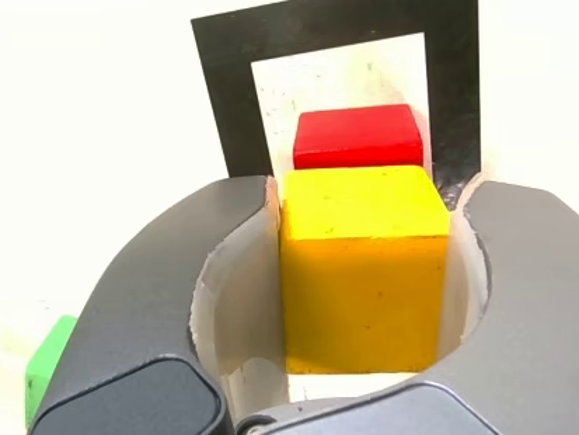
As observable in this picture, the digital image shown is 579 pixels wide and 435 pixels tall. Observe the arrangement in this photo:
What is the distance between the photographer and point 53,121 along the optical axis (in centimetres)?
21.4

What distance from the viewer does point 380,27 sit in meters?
0.190

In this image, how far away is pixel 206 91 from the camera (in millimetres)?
205

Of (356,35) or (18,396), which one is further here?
(18,396)

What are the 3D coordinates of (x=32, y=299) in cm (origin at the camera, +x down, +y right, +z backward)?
(3.9, -12.3, -25.7)

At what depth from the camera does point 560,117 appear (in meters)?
0.200

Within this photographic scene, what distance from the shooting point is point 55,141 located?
0.715 ft

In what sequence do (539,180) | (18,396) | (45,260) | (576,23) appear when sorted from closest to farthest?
(576,23)
(539,180)
(45,260)
(18,396)

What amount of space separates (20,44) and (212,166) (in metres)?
0.084

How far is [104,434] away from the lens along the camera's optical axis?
0.213 ft

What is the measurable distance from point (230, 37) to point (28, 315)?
0.168m

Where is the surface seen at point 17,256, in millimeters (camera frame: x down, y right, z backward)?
(18, -124, -245)

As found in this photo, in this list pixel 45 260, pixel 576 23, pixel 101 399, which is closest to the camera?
pixel 101 399

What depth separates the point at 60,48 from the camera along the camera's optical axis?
200 millimetres

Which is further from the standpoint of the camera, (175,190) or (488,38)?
(175,190)

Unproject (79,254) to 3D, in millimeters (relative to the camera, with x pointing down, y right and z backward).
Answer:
(17, -94, -242)

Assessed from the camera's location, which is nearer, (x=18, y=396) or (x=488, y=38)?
(x=488, y=38)

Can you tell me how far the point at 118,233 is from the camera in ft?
0.775

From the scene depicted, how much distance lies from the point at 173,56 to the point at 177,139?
32 mm

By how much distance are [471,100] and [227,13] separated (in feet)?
0.302

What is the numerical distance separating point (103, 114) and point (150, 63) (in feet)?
0.094

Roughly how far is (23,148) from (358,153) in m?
0.140

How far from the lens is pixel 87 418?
0.219 ft
